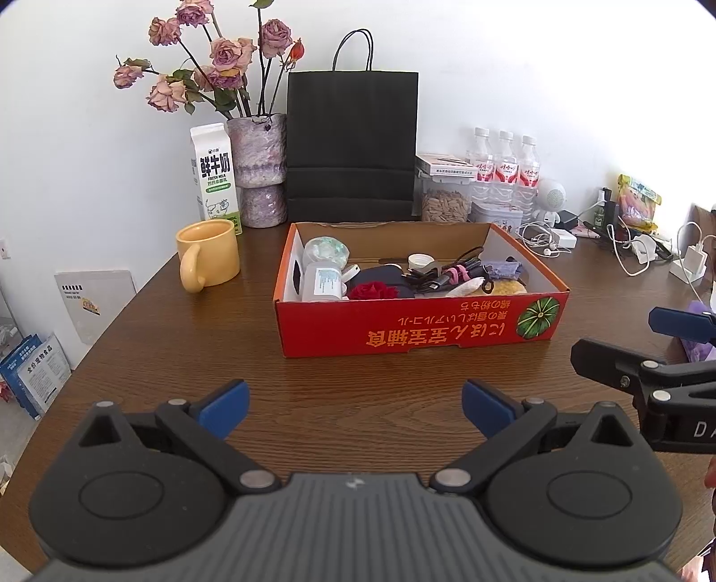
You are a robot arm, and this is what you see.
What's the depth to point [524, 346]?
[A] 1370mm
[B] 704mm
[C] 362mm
[C]

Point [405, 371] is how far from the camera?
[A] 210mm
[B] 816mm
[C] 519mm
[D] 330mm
[D]

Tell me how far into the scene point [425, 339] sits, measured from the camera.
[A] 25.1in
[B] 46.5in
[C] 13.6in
[C]

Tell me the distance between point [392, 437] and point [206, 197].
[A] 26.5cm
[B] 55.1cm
[B]

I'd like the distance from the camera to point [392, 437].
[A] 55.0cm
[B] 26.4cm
[B]

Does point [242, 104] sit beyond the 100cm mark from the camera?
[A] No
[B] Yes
[A]

